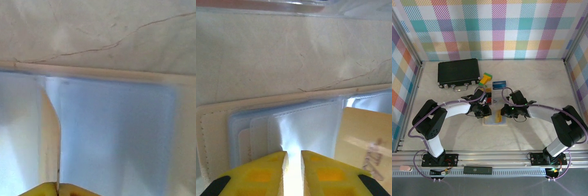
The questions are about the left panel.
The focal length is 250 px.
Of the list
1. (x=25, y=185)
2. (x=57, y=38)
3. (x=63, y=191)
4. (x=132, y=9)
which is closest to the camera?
(x=63, y=191)

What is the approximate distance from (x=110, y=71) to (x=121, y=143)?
0.032 meters

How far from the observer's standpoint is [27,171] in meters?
0.149

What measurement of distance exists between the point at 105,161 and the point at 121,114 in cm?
2.4

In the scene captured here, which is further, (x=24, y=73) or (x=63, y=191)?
(x=24, y=73)

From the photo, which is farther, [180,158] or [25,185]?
[25,185]

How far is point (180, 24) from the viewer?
0.097 m

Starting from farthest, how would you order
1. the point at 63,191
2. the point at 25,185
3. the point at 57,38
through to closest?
the point at 25,185 → the point at 57,38 → the point at 63,191

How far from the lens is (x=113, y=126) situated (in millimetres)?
114

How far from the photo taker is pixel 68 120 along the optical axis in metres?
0.125

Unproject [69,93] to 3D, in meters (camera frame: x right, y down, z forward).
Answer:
(-0.014, -0.002, 0.123)

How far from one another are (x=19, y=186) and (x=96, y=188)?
0.061 m

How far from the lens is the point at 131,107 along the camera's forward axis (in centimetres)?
11.1

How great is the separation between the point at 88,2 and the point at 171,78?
0.048 meters

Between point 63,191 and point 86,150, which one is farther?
point 86,150

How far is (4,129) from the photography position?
0.507ft

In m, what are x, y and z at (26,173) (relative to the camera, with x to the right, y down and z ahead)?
(-0.044, 0.047, 0.149)

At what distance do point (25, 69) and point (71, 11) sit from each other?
0.043 metres

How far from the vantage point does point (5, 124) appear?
0.153 metres

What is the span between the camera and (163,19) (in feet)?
0.325

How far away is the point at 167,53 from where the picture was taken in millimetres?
101

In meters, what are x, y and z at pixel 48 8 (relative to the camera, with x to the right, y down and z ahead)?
(-0.025, -0.045, 0.123)

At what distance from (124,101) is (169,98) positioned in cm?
1.8
